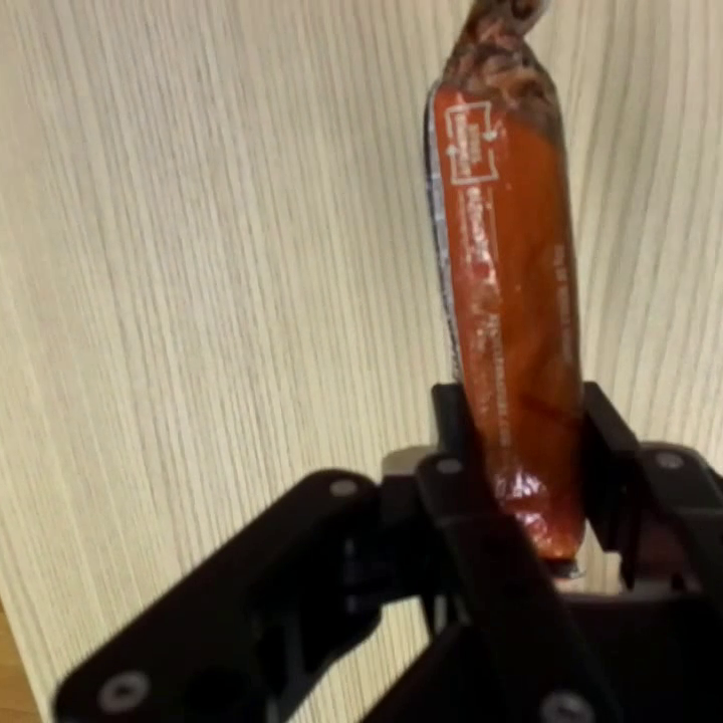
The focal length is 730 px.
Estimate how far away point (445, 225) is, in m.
0.143
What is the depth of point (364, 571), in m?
0.118
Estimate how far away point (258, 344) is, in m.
0.290
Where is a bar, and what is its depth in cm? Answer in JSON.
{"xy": [512, 271], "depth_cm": 13.9}
